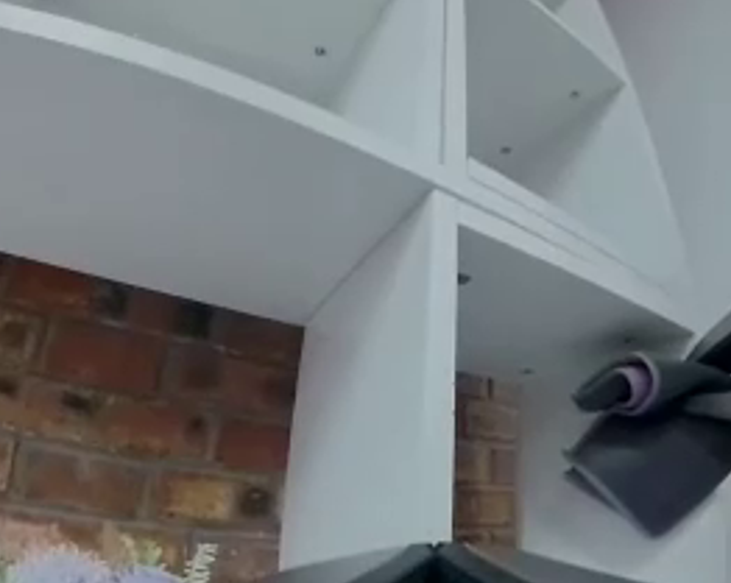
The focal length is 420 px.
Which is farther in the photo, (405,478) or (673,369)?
(673,369)

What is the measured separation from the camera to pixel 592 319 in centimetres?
29.3

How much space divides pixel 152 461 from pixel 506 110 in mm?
585

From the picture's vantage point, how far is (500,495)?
0.520 m

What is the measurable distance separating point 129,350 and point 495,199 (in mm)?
369

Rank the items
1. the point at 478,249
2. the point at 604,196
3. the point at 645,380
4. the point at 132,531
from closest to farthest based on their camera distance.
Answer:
1. the point at 478,249
2. the point at 645,380
3. the point at 132,531
4. the point at 604,196

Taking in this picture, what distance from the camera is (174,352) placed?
1.378ft

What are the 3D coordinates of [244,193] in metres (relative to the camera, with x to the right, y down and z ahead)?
(-0.068, -0.055, 0.237)

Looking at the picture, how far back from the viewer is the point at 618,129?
45.0 cm

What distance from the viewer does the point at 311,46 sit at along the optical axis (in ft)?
1.593

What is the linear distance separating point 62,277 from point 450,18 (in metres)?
0.423

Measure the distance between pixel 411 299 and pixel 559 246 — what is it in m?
0.112

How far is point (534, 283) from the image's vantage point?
25.6 cm

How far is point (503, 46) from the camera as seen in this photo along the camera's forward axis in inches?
17.60

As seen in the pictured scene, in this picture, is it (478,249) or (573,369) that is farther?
(573,369)

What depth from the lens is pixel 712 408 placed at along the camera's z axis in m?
0.225

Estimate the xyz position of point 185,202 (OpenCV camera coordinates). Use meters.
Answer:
(-0.107, -0.054, 0.249)

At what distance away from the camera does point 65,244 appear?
306 millimetres

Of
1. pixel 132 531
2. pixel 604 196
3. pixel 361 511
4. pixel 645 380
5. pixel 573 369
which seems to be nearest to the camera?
pixel 361 511

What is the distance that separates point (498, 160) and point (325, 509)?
0.552 m

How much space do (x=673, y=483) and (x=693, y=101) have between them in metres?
0.897

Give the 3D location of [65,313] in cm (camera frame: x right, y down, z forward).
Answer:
(-29.7, 1.6, 38.6)

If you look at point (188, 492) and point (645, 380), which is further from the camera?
point (188, 492)
